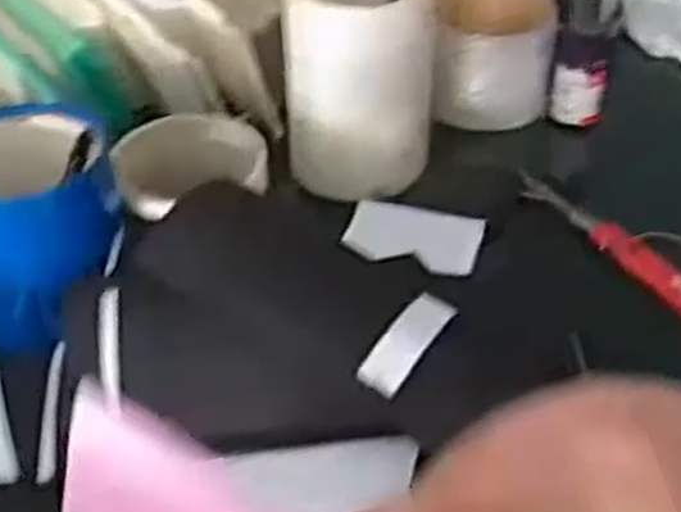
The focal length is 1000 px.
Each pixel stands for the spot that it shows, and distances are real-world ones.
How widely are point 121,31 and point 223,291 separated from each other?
0.226m

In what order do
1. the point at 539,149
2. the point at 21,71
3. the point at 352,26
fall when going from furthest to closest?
1. the point at 539,149
2. the point at 21,71
3. the point at 352,26

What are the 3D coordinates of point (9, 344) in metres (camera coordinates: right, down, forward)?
(-0.177, 0.047, 0.540)

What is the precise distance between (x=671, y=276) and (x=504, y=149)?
182 mm

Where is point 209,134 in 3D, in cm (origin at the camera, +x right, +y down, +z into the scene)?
(-7.5, -7.0, 57.2)

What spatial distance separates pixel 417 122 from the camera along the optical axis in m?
0.598

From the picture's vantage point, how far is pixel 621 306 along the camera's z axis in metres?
0.637

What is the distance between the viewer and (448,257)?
579 millimetres

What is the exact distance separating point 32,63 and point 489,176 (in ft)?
1.031

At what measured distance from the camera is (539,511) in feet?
0.719

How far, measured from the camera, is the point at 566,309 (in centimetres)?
66.6

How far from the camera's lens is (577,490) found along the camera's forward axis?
221 mm

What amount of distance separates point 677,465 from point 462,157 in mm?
515

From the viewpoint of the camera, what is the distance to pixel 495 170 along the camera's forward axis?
701mm

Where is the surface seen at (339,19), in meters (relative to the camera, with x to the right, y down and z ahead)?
(-0.001, -0.133, 0.561)

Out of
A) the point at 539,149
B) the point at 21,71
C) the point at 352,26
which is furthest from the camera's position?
the point at 539,149

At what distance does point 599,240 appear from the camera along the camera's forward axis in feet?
1.899

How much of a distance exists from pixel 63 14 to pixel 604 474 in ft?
1.734

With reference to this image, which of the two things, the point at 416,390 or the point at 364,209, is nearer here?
the point at 416,390

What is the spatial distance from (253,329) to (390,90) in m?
0.176

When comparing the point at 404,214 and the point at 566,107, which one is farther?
the point at 566,107

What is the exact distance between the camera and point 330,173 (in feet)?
2.000

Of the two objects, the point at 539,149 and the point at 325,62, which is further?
the point at 539,149
